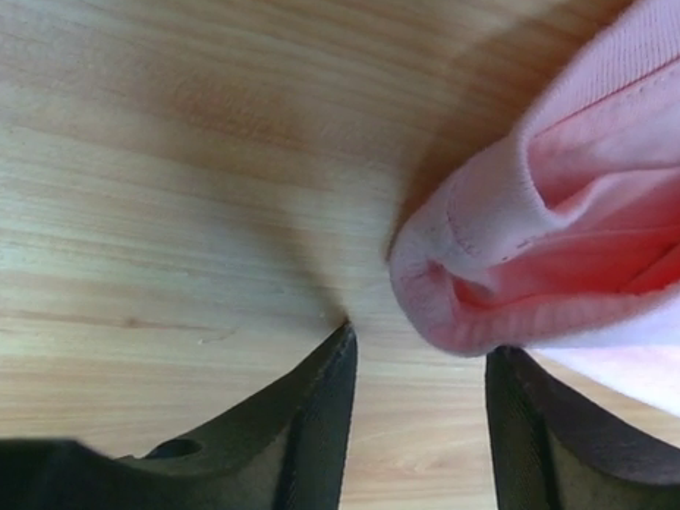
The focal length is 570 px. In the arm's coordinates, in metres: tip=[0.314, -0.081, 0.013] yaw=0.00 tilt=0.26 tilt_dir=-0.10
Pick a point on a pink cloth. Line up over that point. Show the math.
Pink cloth: pixel (669, 230)
Where the gripper would land: (413, 320)
Error right in the picture ~ 0.062 m
Error up in the picture ~ 0.027 m
Picture right, in the arm's axes = (cos(yaw), sin(yaw)) = (cos(0.00), sin(0.00)) = (1.000, 0.000)
Picture up, in the arm's axes = (-sin(yaw), cos(yaw)) = (0.000, 1.000)
Move = error right * picture right + error up * picture up = 0.062 * (1.000, 0.000) + 0.027 * (0.000, 1.000) = (0.062, 0.027) m
Goal = tip + move = (0.314, -0.081) + (0.062, 0.027) = (0.376, -0.054) m
Distance to move = sqrt(0.062**2 + 0.027**2) = 0.068 m
Lined up before moving (within 0.02 m)? 0.068 >= 0.02, so no
